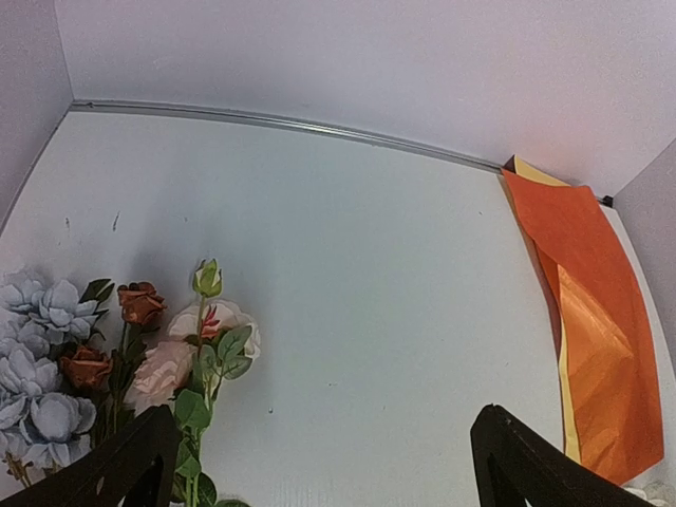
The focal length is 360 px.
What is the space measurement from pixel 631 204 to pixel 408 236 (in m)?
0.660

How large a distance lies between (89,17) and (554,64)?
2.200 feet

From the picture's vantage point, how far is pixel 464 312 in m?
0.405

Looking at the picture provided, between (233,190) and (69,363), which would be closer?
(69,363)

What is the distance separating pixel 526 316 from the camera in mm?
426

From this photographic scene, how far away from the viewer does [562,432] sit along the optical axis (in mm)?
349

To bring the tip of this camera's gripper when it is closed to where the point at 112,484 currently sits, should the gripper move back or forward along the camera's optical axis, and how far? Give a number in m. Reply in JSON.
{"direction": "back", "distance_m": 0.036}

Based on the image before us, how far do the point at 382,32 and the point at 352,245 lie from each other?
0.280 metres

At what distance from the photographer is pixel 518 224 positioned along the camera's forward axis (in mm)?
518

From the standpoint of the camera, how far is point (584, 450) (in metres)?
0.334

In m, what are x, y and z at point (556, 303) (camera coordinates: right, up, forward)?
(0.335, -0.084, 0.454)

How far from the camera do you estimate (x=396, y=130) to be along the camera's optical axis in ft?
1.826

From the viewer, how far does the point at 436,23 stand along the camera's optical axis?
0.392m

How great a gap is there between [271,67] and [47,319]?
408mm

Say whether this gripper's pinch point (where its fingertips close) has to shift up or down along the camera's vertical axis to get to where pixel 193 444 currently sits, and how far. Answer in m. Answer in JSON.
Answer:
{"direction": "down", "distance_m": 0.102}

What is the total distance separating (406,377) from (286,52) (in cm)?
42.4

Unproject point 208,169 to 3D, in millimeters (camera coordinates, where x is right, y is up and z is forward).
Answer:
(-149, 96, 423)

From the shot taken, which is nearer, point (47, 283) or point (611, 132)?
point (47, 283)

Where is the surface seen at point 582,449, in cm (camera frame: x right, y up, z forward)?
(33.0, -26.4, 33.5)

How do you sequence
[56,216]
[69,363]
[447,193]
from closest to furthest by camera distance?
1. [69,363]
2. [56,216]
3. [447,193]

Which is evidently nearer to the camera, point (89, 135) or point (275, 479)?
point (275, 479)

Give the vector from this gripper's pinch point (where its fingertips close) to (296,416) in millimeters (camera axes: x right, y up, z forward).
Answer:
(-30, -102, 208)

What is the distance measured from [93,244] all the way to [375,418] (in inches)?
13.51

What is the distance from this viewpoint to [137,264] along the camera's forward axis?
337mm

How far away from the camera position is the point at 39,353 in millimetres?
227

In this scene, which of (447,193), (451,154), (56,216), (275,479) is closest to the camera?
(275,479)

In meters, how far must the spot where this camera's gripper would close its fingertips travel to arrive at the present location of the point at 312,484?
0.239
